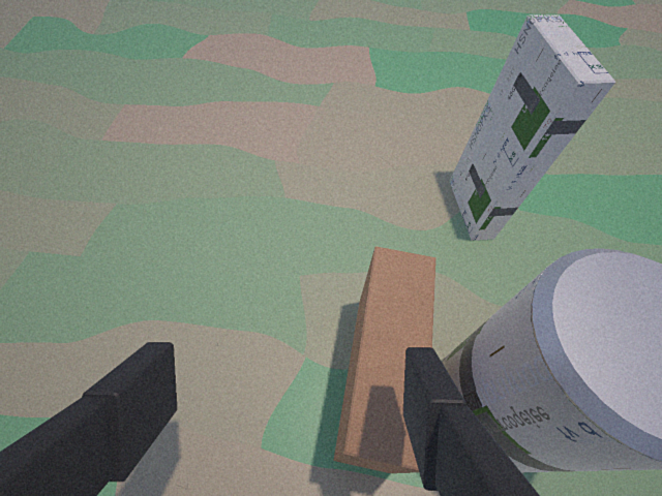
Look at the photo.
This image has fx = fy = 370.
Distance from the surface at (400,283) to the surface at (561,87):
12cm
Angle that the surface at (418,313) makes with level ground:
0°
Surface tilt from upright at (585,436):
0°
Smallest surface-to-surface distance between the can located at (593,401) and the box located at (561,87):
8cm
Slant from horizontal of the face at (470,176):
90°
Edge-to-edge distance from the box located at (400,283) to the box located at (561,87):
8cm
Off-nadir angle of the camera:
32°
